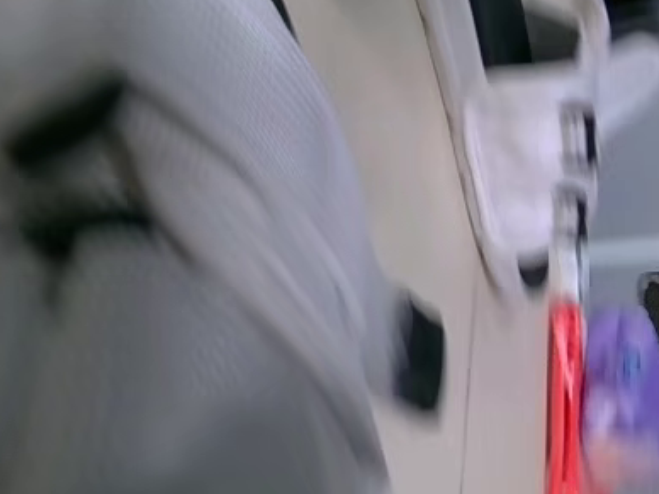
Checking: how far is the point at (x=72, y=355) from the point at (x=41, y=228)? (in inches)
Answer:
Approximately 0.7 in
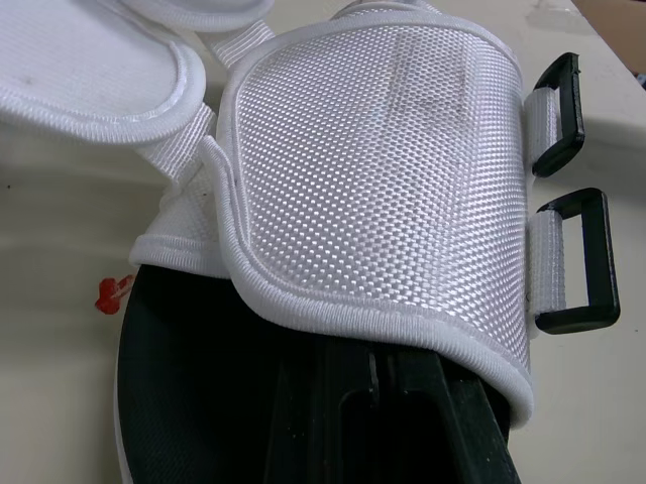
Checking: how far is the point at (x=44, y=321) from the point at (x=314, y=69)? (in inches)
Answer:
Approximately 4.0 in
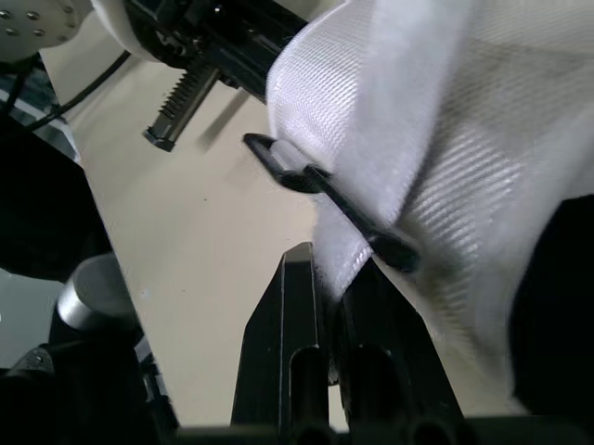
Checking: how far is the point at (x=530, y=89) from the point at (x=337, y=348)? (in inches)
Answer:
Approximately 2.6 in
